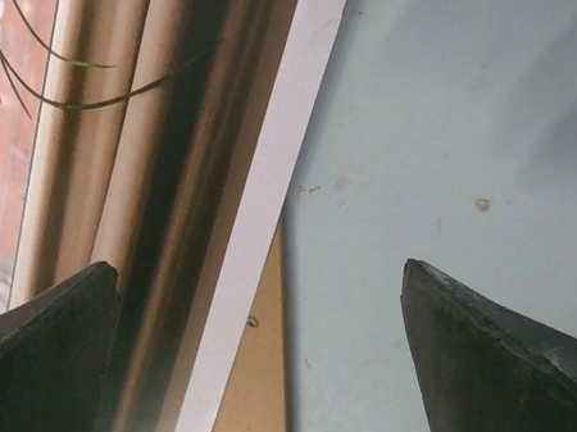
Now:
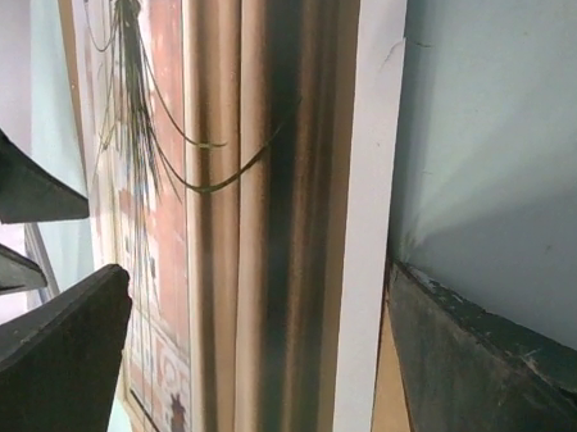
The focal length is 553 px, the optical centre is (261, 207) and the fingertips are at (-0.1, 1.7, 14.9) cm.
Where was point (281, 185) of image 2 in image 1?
[182, 112]
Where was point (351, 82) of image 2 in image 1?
[283, 37]
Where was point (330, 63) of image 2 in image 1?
[263, 19]
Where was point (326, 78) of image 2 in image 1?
[256, 29]
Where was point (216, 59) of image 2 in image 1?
out of view
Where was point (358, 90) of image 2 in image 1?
[289, 44]
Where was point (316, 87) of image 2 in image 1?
[242, 34]
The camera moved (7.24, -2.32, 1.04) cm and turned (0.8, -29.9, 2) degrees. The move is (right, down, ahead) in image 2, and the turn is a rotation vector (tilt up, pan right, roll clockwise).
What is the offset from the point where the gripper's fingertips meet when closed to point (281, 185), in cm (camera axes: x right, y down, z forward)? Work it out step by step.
In image 1: (182, 112)
Lens distortion: small
Without the rotation = (182, 112) rotated by (-0.8, 29.9, -2) degrees = (478, 112)
Shift in x = 478 - 281 = 197 px
Pixels from centre = 478 - 261 = 217 px
Depth = (focal length · move right - pixels from centre · move ahead) / shift = (553 · 7.24 - 217 · 1.04) / 197 = (4003.72 - 225.68) / 197 = 3778.04 / 197 = 19.2 cm
Right of the camera = (x - centre x) · depth / focal length = (281 - 261) · 19.2 / 553 = 0.7 cm
Down from the camera = (y - centre y) · depth / focal length = (185 - 207) · 19.2 / 553 = -0.8 cm
From the fingertips = (right, down, depth) - fingertips = (0.7, -0.8, 19.2) - (-0.1, 1.7, 14.9) = (0.8, -2.5, 4.3) cm
Between the fingers? no
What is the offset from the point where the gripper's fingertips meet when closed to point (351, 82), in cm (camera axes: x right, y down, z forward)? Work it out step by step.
In image 1: (283, 37)
Lens distortion: small
Without the rotation = (283, 37) rotated by (-0.8, 29.9, -2) degrees = (600, 10)
Shift in x = 600 - 351 = 249 px
Pixels from centre = 600 - 261 = 339 px
Depth = (focal length · move right - pixels from centre · move ahead) / shift = (553 · 7.24 - 339 · 1.04) / 249 = (4003.72 - 352.56) / 249 = 3651.16 / 249 = 14.7 cm
Right of the camera = (x - centre x) · depth / focal length = (351 - 261) · 14.7 / 553 = 2.4 cm
Down from the camera = (y - centre y) · depth / focal length = (82 - 207) · 14.7 / 553 = -3.3 cm
From the fingertips = (right, down, depth) - fingertips = (2.4, -3.3, 14.7) - (-0.1, 1.7, 14.9) = (2.5, -5.0, -0.2) cm
Between the fingers? no
